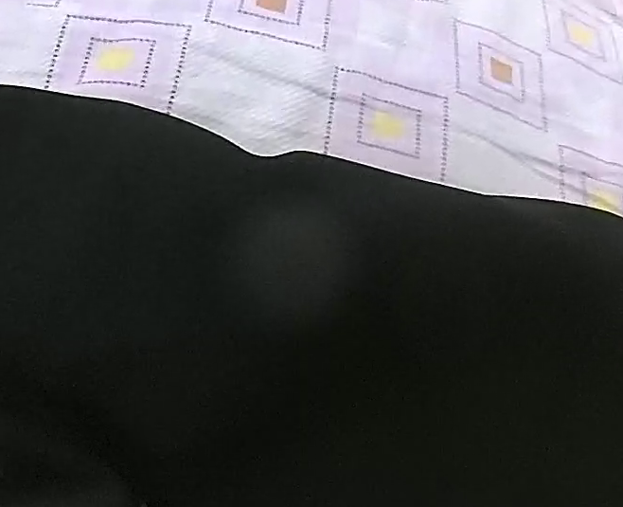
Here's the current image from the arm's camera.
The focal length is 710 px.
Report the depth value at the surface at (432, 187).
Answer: Approx. 190 millimetres
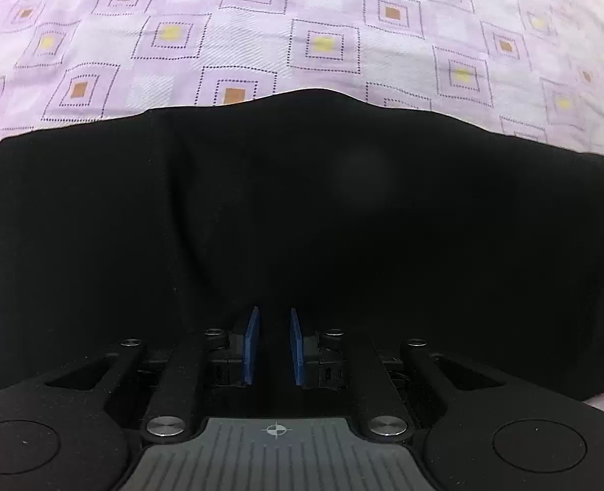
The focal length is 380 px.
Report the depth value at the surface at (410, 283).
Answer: Approx. 147 millimetres
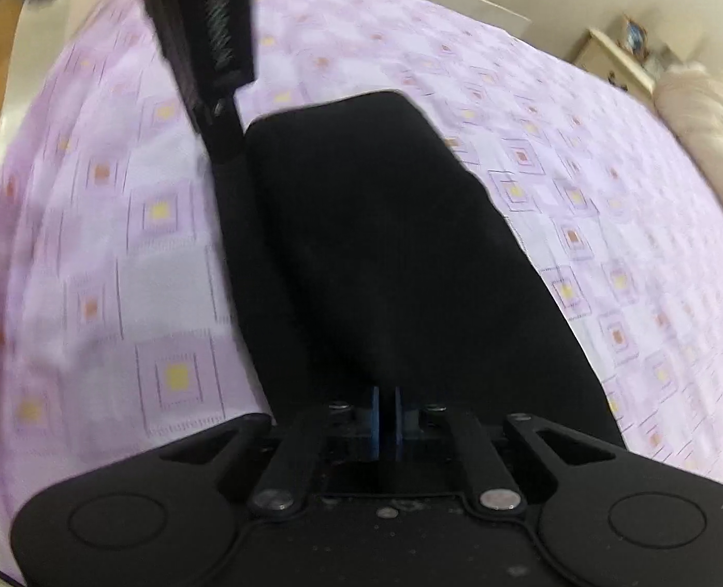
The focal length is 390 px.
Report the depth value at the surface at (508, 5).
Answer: Approx. 1077 millimetres
